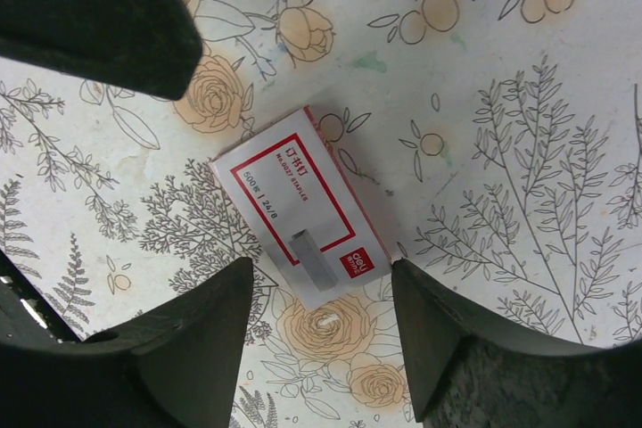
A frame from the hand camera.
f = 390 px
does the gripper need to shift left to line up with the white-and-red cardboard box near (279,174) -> yes
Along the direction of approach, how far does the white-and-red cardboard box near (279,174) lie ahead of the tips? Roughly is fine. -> about 15 mm
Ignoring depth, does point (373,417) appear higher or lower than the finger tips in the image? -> lower
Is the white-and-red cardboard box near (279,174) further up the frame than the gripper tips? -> yes
